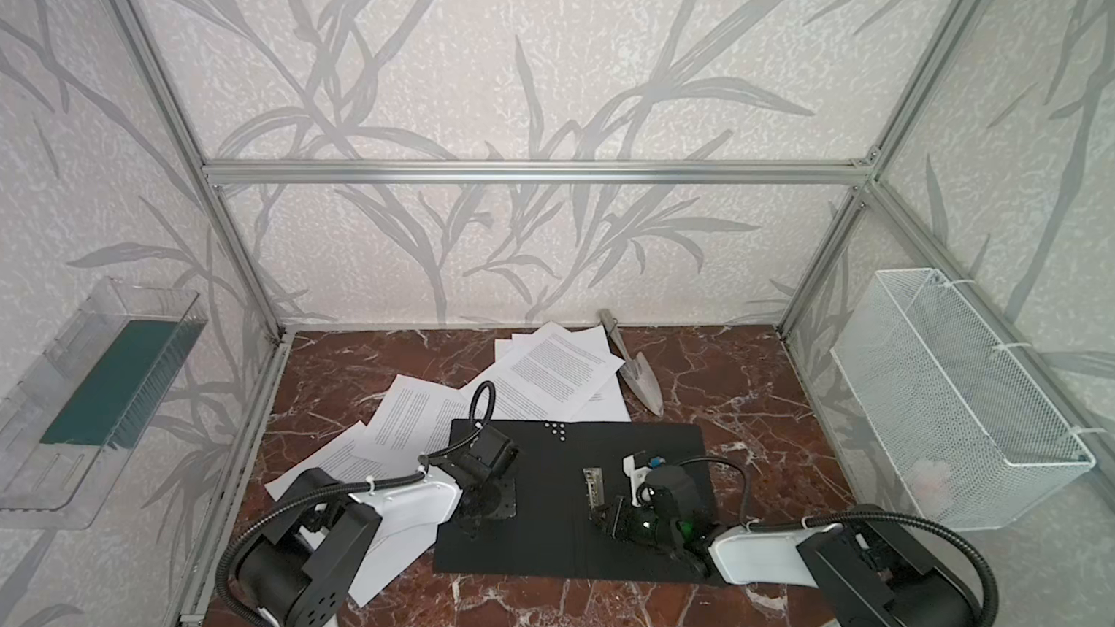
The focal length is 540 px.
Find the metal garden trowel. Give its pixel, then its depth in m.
(635, 367), 1.161 m
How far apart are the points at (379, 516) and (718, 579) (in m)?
0.44
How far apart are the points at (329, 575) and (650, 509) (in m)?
0.52
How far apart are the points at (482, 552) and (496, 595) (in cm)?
7.3
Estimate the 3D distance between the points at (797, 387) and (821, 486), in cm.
24.0
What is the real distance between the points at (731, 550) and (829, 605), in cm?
15.8
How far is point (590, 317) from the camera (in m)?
1.27
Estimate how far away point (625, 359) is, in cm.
116.9
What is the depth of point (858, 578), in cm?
47.2
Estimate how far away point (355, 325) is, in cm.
127.1
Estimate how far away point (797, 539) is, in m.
0.53
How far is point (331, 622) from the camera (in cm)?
57.1
